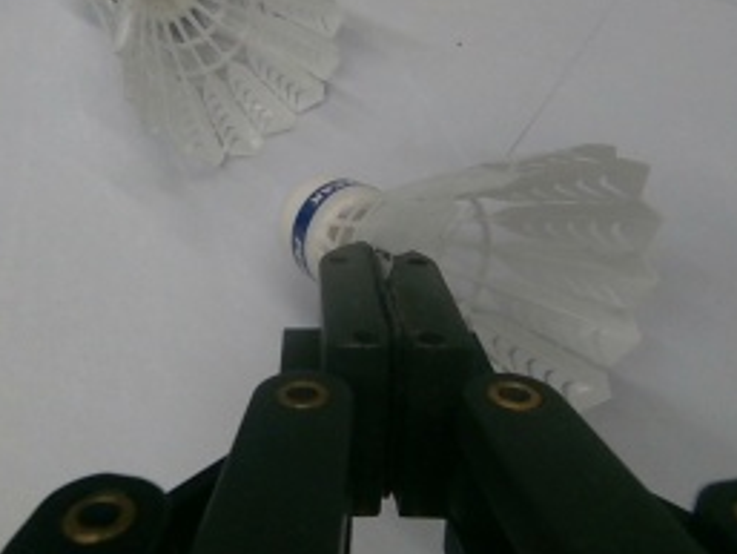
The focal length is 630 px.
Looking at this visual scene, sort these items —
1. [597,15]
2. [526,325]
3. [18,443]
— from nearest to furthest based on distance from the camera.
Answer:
[526,325] → [18,443] → [597,15]

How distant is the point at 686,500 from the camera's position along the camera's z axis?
0.435 feet

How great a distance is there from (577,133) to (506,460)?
12.6 cm

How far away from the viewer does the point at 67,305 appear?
0.172 metres

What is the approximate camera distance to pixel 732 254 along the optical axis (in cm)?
15.1

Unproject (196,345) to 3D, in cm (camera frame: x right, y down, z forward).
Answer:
(-4.6, 1.8, 16.1)

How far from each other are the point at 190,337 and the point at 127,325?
19 mm

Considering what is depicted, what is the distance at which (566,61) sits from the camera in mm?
178

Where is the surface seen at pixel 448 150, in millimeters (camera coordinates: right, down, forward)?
(22, -34, 173)

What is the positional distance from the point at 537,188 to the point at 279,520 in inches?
3.65

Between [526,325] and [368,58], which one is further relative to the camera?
[368,58]

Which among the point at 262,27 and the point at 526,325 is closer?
the point at 526,325

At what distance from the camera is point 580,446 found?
6.7 centimetres

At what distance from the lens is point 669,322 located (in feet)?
0.481

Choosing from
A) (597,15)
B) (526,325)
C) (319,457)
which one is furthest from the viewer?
(597,15)

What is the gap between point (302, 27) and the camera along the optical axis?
19.6 centimetres

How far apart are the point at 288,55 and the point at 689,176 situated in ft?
0.387

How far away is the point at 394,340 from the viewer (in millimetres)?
84

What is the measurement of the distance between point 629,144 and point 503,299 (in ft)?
0.209

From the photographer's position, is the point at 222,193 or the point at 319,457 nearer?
the point at 319,457

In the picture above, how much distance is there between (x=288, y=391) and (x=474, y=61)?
138 mm

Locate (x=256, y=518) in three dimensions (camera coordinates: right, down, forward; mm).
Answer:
(-10, 21, 54)

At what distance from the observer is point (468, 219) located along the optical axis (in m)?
0.135
